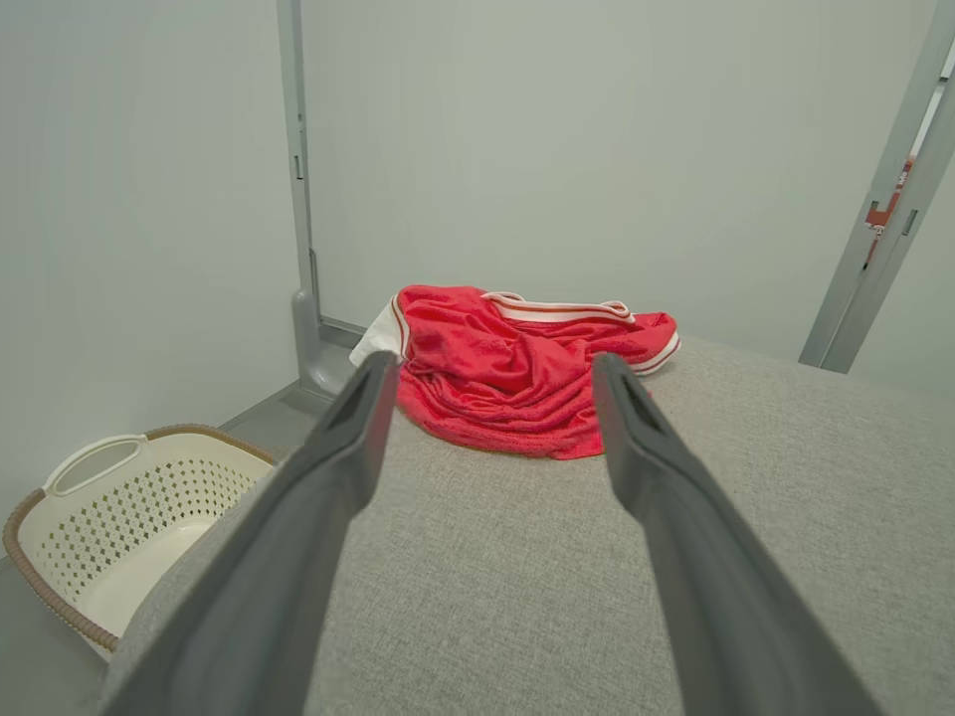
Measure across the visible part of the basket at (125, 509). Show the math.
Physical size ≈ 24.6 cm
Opposite edges: (45, 602), (198, 426)
Size in pixels = √((198 − 45)² + (602 − 426)²) = 233 px
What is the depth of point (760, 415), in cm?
37.9
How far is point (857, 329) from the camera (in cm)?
71.7
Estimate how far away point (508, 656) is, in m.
0.217
